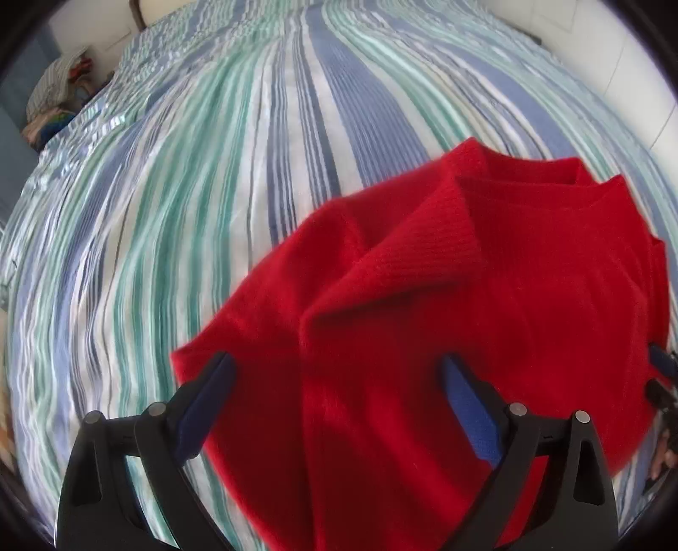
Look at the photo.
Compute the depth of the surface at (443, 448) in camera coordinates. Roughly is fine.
The surface at (443, 448) lies at roughly 9 cm from the camera.
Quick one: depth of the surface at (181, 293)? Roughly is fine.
In this image, the depth of the surface at (181, 293) is roughly 14 cm.
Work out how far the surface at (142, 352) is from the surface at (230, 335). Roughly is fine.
A straight line from the surface at (142, 352) to the surface at (230, 335) would be 7 cm long.
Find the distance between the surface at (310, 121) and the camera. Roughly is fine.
The surface at (310, 121) is at a depth of 19 cm.
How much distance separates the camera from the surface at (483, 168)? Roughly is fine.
Along the camera's viewing axis, the surface at (483, 168) is 13 cm out.
